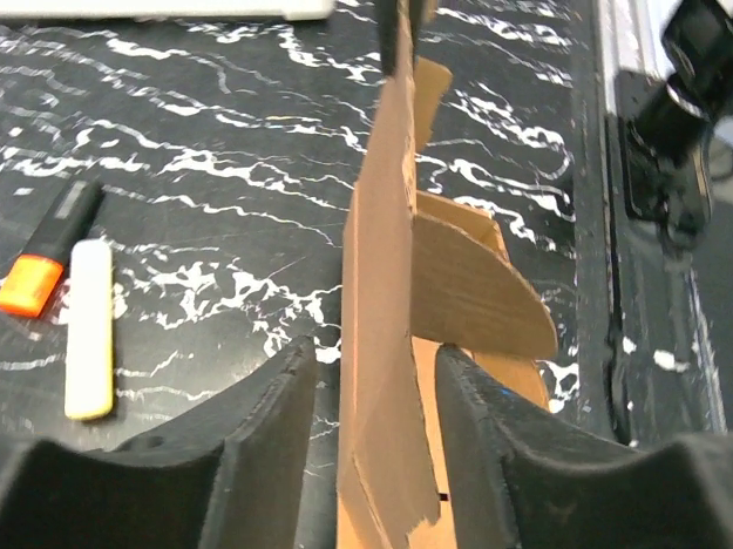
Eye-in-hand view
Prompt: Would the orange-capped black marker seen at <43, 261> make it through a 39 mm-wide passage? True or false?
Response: true

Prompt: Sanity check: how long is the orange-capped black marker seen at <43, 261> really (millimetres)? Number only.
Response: 104

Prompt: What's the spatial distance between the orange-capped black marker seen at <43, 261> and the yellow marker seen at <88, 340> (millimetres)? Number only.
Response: 65

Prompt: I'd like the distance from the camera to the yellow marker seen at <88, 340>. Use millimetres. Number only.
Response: 296

